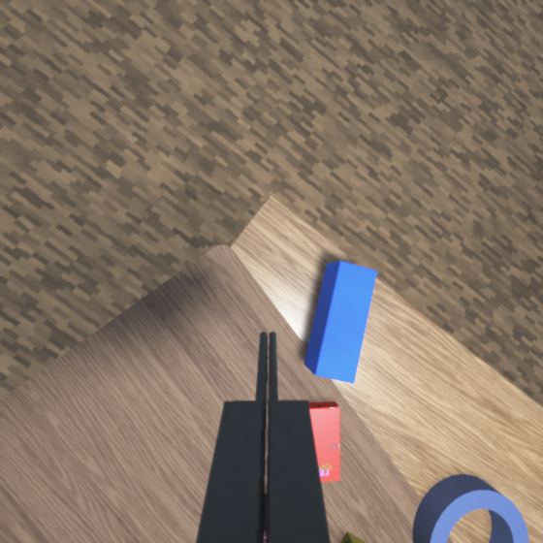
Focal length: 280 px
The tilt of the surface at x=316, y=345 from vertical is 1°.
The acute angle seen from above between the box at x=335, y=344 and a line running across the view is 76°.
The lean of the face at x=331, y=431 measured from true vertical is 90°.
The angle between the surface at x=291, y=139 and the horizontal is 0°.
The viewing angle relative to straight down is 9°.
